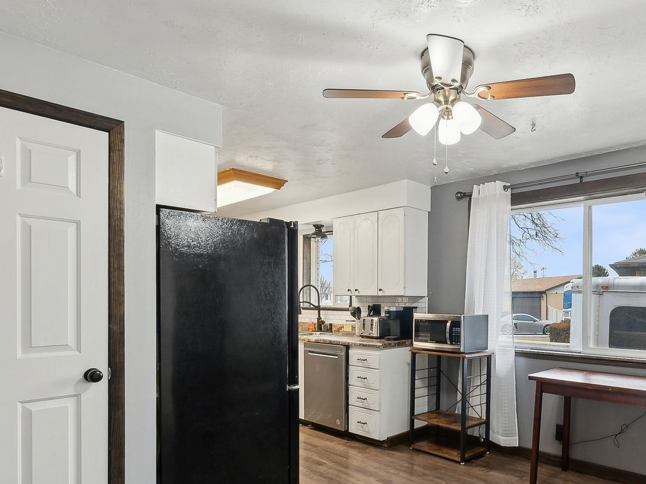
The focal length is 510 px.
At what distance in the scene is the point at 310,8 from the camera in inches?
83.1

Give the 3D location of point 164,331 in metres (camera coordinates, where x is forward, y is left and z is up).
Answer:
(2.75, 0.77, -0.48)

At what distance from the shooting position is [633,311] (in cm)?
332

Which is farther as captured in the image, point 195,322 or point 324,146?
point 324,146

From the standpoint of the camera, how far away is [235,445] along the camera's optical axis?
290 centimetres

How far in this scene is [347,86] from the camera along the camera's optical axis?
2749 mm

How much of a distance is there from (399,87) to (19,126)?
1.69 m

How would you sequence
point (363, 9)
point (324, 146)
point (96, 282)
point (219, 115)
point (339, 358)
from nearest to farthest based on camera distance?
point (363, 9) → point (96, 282) → point (219, 115) → point (324, 146) → point (339, 358)

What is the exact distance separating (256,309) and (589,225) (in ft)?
8.42

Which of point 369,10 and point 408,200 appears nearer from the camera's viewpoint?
point 369,10

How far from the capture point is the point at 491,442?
12.9ft

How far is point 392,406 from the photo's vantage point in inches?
169

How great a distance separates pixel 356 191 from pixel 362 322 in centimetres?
133

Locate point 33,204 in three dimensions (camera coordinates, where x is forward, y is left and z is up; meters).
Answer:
(2.46, 1.18, 0.12)

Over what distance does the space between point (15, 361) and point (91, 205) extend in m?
0.75

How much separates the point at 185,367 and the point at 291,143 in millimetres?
1751

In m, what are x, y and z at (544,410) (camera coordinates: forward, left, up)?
(3.62, -1.76, -1.34)

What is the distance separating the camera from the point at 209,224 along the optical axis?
2.97m

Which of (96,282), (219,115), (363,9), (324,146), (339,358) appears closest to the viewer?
(363,9)

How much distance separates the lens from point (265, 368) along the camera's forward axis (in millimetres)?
3081

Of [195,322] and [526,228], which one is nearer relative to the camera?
[195,322]

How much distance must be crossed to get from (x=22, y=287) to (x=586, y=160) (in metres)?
3.56

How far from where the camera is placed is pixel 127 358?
8.59 ft
